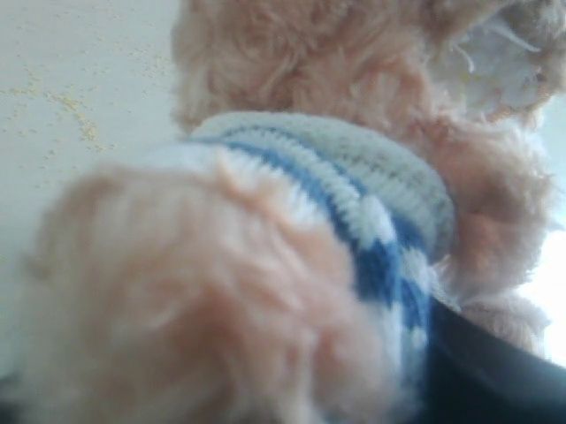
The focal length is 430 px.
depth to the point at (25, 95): 11.9 inches.
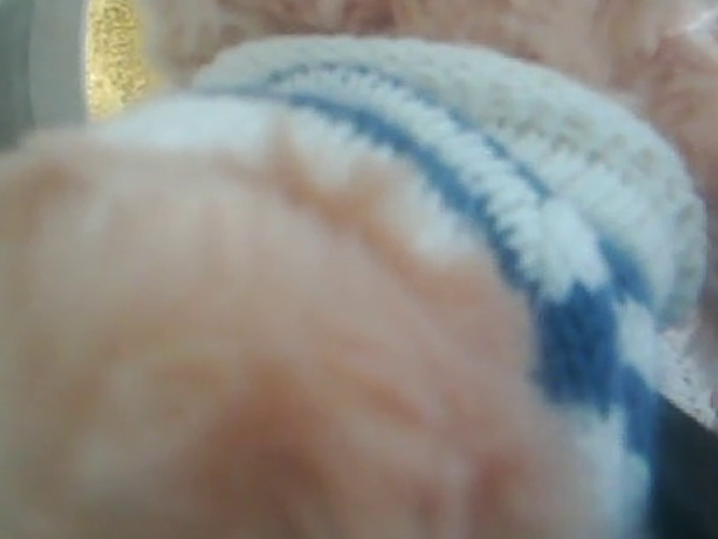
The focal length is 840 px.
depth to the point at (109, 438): 2.4 inches.
